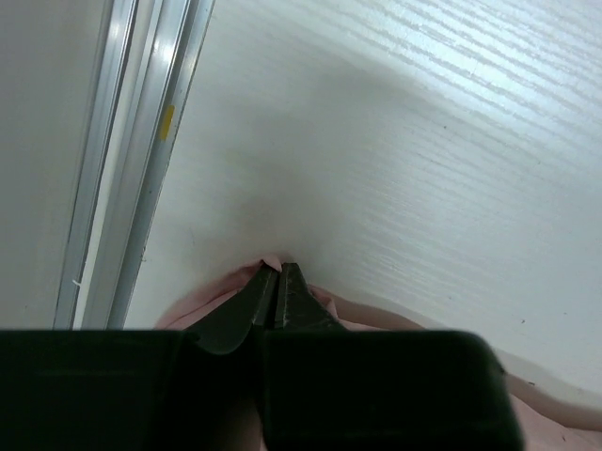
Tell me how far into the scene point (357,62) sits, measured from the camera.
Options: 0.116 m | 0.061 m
0.116 m
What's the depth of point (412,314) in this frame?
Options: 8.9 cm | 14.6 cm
14.6 cm
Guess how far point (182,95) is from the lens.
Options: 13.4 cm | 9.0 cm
13.4 cm
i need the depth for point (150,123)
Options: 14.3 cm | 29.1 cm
14.3 cm
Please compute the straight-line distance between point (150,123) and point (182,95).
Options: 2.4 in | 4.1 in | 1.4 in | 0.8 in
0.8 in
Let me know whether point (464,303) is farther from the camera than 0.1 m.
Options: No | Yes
Yes
